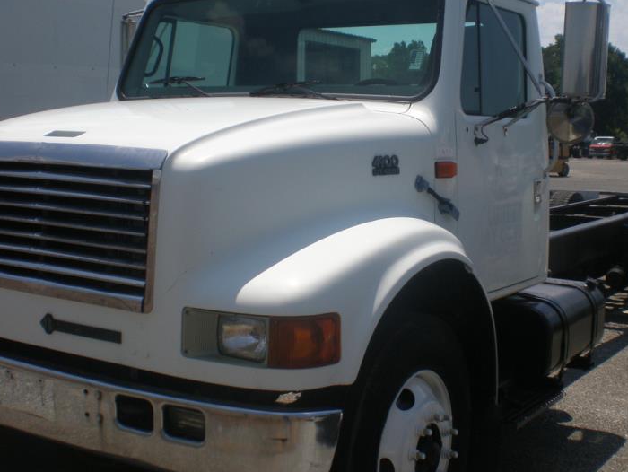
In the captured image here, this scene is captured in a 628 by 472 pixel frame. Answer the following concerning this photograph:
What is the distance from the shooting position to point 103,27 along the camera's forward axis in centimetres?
1139

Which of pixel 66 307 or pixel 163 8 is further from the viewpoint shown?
pixel 163 8

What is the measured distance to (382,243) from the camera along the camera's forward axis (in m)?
3.07

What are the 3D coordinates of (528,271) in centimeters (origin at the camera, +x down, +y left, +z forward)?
(19, -116, 469)

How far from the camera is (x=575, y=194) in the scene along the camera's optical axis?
983cm

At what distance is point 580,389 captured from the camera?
5800mm

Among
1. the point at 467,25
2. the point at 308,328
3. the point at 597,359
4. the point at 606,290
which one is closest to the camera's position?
the point at 308,328

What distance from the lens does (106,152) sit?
2.97 meters

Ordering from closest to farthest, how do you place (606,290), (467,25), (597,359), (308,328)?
1. (308,328)
2. (467,25)
3. (597,359)
4. (606,290)

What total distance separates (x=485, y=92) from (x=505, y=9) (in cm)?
53

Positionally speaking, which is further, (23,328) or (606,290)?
(606,290)

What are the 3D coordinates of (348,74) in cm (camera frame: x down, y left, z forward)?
(-75, -16, 406)

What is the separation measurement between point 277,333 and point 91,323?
0.71 meters

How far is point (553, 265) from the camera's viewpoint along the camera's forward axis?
653 centimetres

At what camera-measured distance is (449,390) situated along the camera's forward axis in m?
3.52

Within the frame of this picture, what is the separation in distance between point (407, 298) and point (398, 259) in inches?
10.1

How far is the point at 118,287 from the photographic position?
2.92 metres

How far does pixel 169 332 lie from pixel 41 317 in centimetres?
58

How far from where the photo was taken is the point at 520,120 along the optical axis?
4.51 meters

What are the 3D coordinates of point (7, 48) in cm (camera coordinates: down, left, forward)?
(-219, 359, 1041)

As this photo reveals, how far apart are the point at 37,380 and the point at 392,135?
5.39 feet

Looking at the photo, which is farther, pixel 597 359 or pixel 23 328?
pixel 597 359

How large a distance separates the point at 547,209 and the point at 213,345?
2699 millimetres
